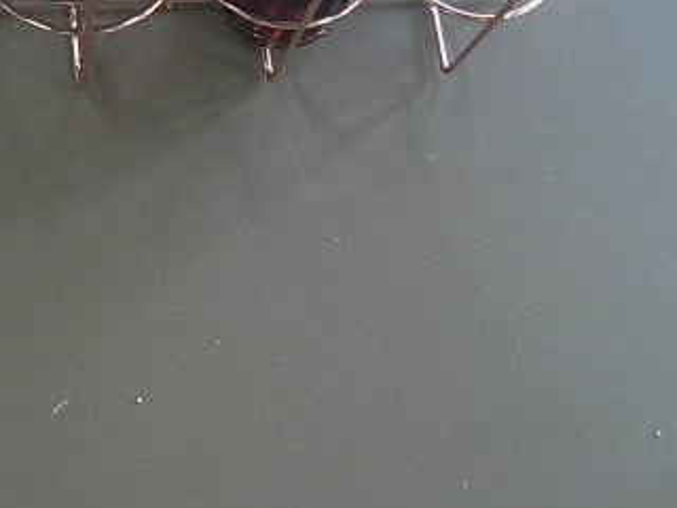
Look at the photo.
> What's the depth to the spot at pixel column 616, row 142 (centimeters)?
51.4
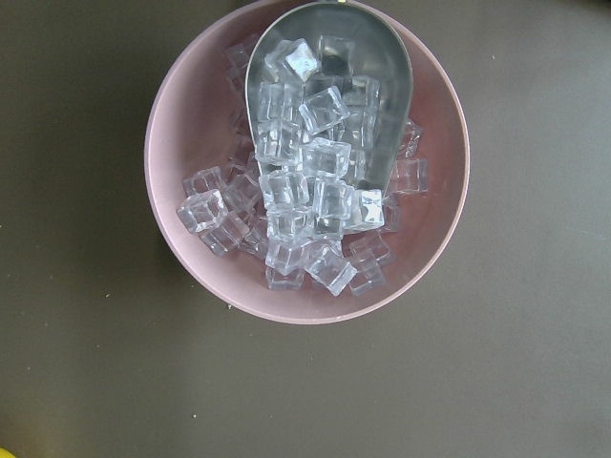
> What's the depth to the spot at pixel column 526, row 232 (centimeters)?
38.4
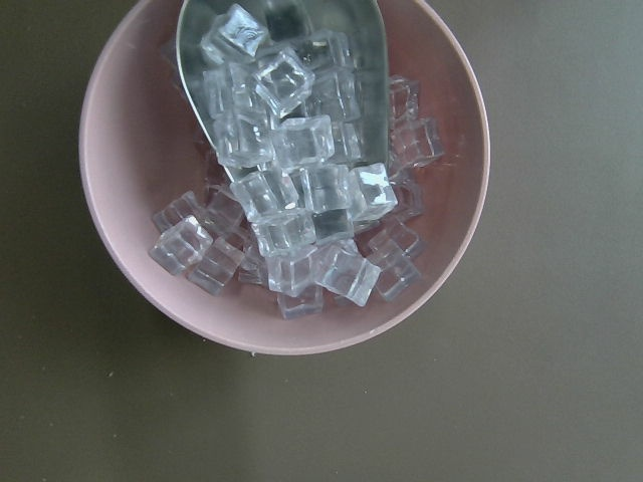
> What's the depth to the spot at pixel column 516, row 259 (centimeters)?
34.0
